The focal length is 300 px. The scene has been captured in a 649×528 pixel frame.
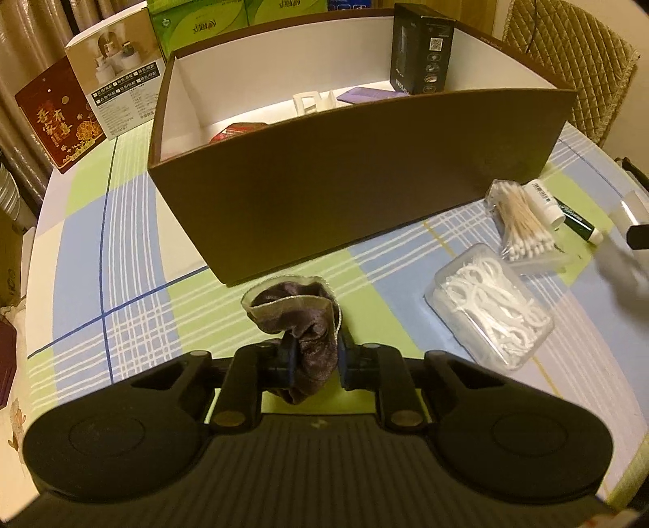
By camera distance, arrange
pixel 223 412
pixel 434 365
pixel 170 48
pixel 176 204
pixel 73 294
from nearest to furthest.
pixel 223 412 < pixel 434 365 < pixel 176 204 < pixel 73 294 < pixel 170 48

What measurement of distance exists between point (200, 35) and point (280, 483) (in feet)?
1.579

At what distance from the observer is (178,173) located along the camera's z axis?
13.2cm

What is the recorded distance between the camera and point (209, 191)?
148 mm

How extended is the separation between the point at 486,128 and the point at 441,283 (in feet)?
0.377

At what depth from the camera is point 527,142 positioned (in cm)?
20.6

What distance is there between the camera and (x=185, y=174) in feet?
0.439

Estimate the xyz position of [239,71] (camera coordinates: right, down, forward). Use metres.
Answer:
(-0.097, -0.225, 0.299)

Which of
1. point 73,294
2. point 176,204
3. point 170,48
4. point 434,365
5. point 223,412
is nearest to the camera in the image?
point 223,412

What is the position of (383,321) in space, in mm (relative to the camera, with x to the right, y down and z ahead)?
(43, 40, 205)

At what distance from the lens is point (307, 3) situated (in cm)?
34.0

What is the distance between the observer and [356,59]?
0.334m

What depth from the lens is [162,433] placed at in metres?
0.052

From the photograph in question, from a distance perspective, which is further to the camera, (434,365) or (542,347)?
(542,347)

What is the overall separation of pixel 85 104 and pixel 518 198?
1.850ft

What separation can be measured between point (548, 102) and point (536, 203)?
0.095 meters

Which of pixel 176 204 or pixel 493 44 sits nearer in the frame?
pixel 176 204

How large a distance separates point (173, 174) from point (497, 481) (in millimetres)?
163

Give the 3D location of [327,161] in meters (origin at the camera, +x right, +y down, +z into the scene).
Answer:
(0.003, -0.055, 0.160)

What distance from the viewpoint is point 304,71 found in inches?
12.93

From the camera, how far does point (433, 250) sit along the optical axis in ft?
0.764

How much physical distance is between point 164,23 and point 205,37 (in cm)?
6.7

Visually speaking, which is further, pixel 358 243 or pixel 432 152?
pixel 358 243
